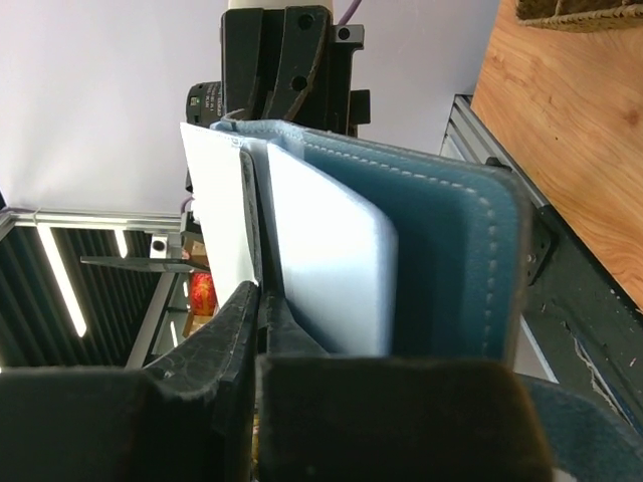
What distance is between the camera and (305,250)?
12.0cm

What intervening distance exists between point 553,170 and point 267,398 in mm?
534

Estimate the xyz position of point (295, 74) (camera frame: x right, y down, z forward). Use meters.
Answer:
(-0.013, -0.081, 0.208)

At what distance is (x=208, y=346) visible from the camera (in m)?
0.087

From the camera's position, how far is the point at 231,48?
8.55 inches

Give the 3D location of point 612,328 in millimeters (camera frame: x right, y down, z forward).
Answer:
(247, 75, 394)

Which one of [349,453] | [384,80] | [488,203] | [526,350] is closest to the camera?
[349,453]

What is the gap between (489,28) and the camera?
2.361ft

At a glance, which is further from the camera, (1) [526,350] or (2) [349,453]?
(1) [526,350]

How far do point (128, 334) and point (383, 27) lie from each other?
4.338m

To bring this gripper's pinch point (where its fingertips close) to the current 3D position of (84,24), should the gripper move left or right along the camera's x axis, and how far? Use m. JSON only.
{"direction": "left", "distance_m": 0.377}

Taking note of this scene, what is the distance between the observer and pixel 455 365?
3.6cm

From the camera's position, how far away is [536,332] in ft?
1.643

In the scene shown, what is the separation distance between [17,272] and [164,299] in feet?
6.797

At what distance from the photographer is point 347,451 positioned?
3.0 cm

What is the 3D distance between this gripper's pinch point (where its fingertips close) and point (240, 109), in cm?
10.4

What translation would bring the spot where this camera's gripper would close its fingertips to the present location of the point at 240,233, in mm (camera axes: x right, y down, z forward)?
(-7, -20, 1)

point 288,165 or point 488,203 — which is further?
point 288,165

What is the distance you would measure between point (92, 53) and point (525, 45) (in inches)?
26.55

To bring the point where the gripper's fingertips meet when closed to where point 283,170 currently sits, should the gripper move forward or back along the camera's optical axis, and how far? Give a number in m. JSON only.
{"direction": "back", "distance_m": 0.026}

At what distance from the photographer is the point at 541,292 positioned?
49.8cm

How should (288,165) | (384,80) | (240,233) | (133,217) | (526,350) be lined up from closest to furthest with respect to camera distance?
1. (288,165)
2. (240,233)
3. (526,350)
4. (384,80)
5. (133,217)

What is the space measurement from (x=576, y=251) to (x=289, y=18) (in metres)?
0.370

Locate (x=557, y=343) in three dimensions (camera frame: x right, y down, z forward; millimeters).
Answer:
(238, 105, 463)

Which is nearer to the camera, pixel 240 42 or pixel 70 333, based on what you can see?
pixel 240 42

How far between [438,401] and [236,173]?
11.7 centimetres

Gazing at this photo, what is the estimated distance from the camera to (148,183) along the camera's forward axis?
0.879 meters
